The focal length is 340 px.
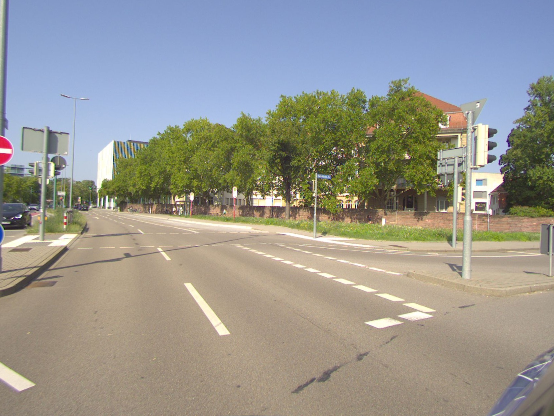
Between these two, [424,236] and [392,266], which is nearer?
[392,266]

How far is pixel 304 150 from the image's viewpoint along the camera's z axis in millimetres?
34039

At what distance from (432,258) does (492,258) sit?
3.11m

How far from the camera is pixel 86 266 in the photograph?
26.3ft

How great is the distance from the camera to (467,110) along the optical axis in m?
7.89

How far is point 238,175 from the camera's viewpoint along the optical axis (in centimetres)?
5314

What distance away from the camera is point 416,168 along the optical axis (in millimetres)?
42560

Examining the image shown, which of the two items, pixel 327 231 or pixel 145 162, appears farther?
pixel 145 162

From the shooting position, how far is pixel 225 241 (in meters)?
14.6

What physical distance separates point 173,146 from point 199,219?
2868 cm

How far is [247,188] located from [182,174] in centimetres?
1302

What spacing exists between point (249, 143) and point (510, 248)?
40.2 meters

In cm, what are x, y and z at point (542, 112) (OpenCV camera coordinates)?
(3704, -1288, 5073)

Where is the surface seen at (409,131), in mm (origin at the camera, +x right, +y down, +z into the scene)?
(17238, -9657, 46358)

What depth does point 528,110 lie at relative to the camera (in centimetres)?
5206

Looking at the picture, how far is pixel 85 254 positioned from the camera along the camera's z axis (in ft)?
32.4

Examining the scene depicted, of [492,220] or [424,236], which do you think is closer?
[424,236]

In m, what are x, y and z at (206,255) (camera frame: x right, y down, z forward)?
(-2.17, 1.40, 10.38)

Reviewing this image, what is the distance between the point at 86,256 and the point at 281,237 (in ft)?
33.1

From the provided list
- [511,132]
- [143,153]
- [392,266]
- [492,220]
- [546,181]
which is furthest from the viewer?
[511,132]

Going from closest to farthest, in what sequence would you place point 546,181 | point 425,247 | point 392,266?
point 392,266 < point 425,247 < point 546,181

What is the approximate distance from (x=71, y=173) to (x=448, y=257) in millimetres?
34784

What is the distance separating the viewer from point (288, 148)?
32.5 meters
